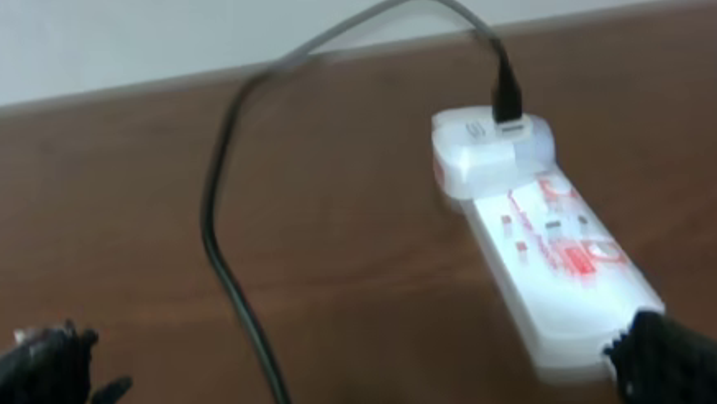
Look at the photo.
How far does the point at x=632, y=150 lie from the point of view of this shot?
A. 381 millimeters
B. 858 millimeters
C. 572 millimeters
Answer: A
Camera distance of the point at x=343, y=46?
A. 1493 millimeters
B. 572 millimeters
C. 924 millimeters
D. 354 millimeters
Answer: B
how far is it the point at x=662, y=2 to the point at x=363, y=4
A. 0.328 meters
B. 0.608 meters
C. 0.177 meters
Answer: A
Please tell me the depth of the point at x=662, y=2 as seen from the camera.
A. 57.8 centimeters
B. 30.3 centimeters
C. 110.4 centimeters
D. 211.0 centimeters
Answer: A
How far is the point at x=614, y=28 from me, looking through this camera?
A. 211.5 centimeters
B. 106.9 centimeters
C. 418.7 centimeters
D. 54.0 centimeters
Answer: D
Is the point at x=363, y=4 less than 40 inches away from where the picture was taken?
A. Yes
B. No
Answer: A
